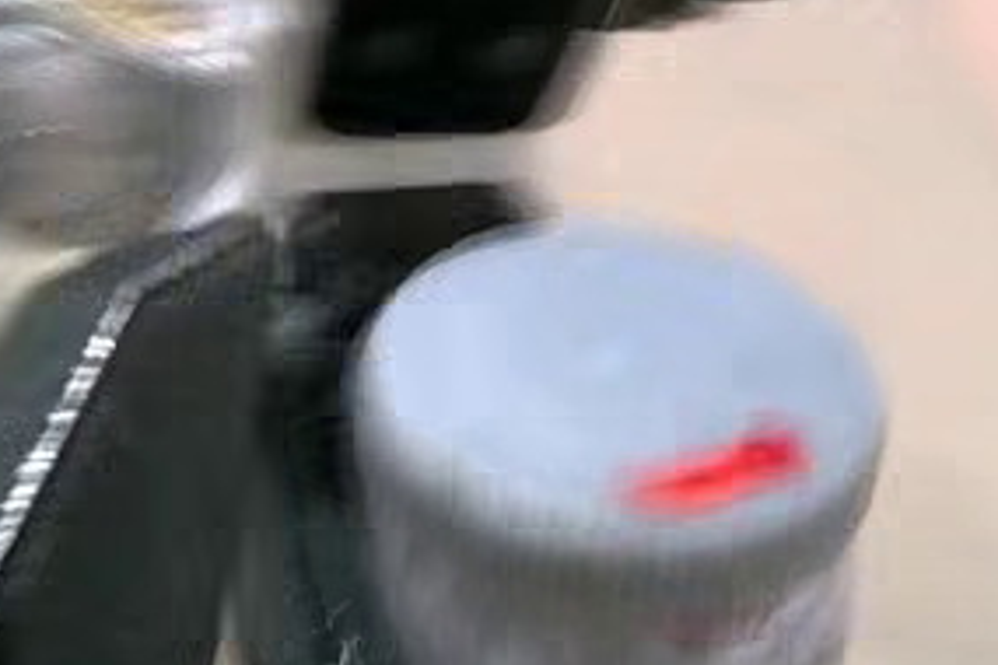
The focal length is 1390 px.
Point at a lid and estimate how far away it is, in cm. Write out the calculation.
Location: (632, 407)
Edges: (357, 379), (880, 429)
Size in the image = sqrt((880 - 357)^2 + (429 - 379)^2) = 525 px
Actual size: about 4.8 cm
Depth = focal length * actual size / size in the image = 1390 * 4.8 / 525 = 12.7 cm
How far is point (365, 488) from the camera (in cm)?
12.7
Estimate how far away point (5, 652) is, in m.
0.059
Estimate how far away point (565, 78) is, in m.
0.198
